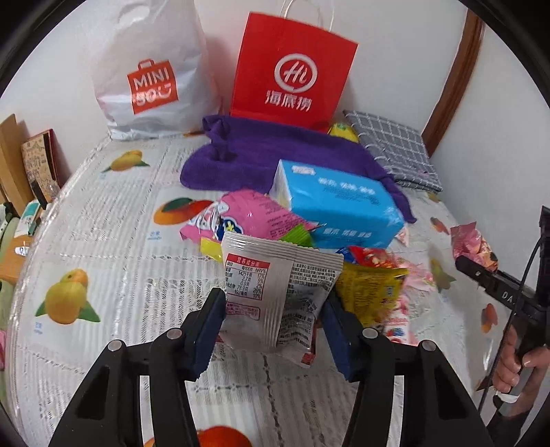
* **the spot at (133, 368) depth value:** 57 mm
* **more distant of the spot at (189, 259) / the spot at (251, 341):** The spot at (189, 259)
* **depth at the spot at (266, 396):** 127 mm
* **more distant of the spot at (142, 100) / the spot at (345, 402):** The spot at (142, 100)
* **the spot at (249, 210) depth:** 167 mm
